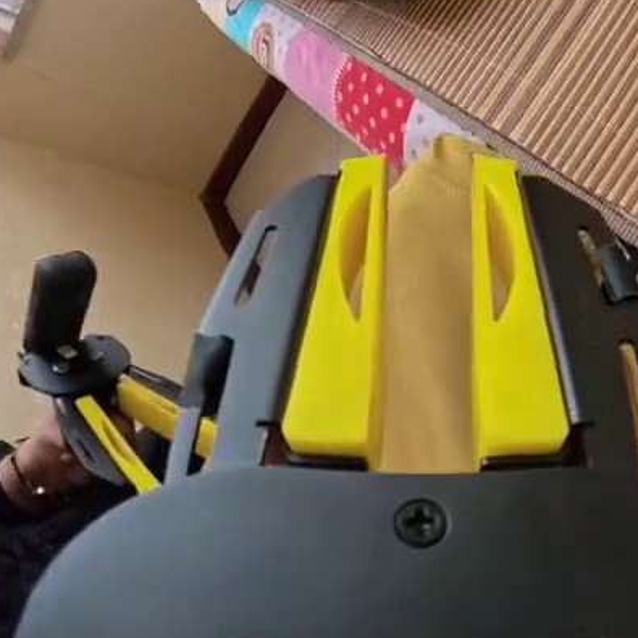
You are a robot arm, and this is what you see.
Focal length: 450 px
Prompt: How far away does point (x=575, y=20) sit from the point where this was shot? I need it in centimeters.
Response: about 22.4 cm

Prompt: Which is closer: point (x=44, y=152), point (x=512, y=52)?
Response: point (x=512, y=52)

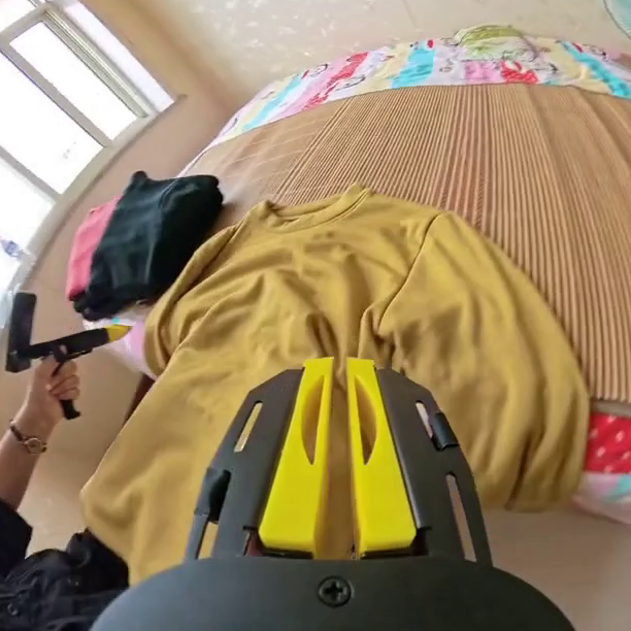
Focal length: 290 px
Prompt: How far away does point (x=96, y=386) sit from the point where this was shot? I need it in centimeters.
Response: about 135.0 cm

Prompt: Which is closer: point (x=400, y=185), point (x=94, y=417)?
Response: point (x=400, y=185)

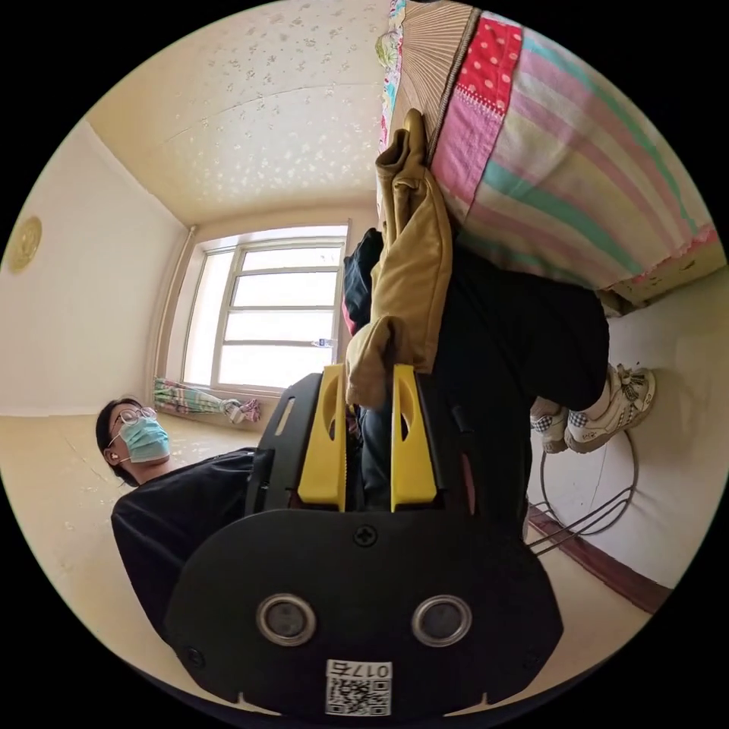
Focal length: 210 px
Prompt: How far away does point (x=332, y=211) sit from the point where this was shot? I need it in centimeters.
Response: about 188.7 cm

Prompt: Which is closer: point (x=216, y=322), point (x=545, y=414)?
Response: point (x=545, y=414)

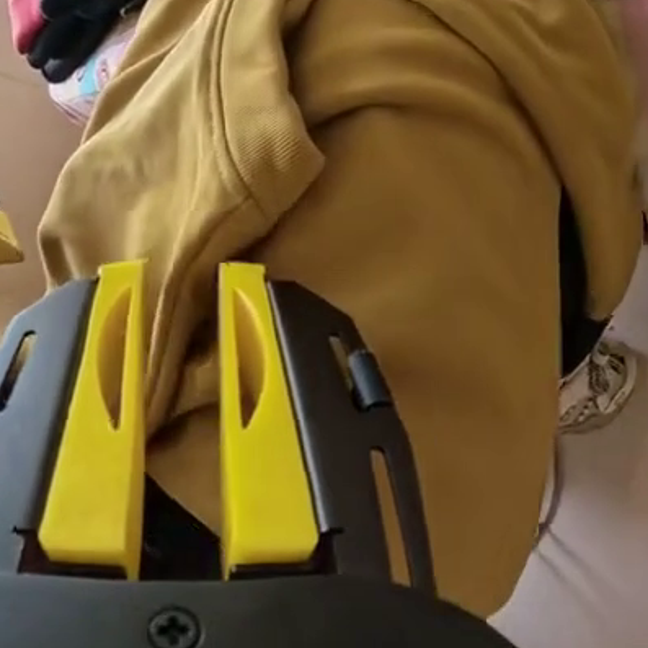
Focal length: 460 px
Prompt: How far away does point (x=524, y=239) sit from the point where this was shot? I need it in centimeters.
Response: about 19.6 cm

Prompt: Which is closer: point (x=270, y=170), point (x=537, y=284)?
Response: point (x=270, y=170)

